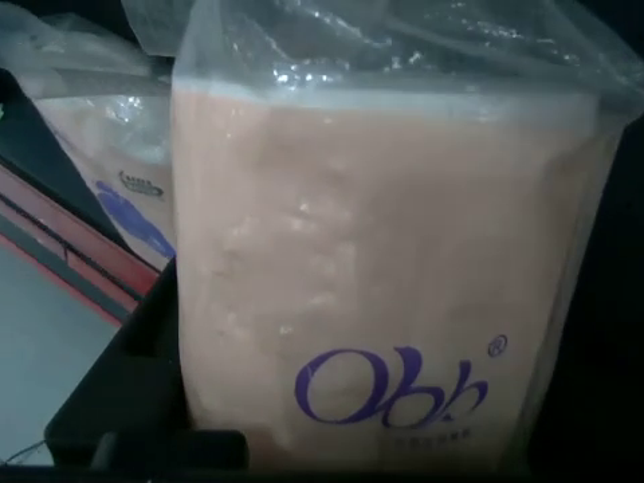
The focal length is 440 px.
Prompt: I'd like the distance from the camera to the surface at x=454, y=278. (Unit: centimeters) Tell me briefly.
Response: The depth of the surface at x=454, y=278 is 6.1 cm.

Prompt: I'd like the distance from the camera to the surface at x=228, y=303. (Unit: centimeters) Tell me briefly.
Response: The depth of the surface at x=228, y=303 is 6.6 cm.

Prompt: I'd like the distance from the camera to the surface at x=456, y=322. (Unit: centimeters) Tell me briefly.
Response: The depth of the surface at x=456, y=322 is 6.3 cm.

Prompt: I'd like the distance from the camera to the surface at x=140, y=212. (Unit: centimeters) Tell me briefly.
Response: The depth of the surface at x=140, y=212 is 28.8 cm.

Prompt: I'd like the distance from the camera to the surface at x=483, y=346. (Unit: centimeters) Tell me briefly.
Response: The depth of the surface at x=483, y=346 is 6.6 cm.

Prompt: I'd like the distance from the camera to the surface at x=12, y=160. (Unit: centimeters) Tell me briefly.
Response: The depth of the surface at x=12, y=160 is 50.4 cm.

